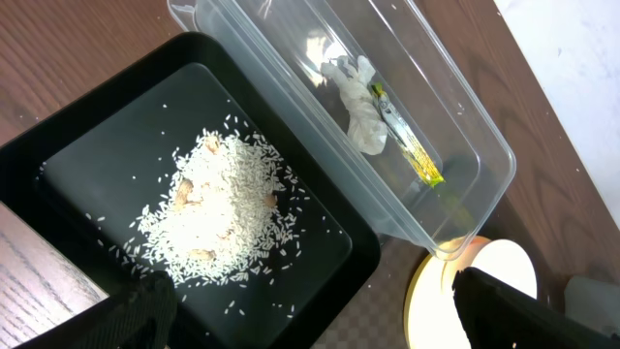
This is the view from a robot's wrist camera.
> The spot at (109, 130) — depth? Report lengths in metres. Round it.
Looking through the camera, the spot at (109, 130) is about 0.26 m away.
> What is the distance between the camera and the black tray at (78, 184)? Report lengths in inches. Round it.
The estimated depth of the black tray at (78, 184) from the camera is 10 in.
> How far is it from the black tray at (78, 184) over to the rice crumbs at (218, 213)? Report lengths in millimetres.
The vector from the black tray at (78, 184) to the rice crumbs at (218, 213) has a length of 112 mm.
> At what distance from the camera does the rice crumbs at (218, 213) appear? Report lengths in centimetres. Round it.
Along the camera's viewing axis, the rice crumbs at (218, 213) is 29 cm out.
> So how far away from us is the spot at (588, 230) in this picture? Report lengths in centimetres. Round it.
From where the picture was taken, the spot at (588, 230) is about 51 cm away.
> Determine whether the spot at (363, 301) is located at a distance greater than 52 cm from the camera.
No.
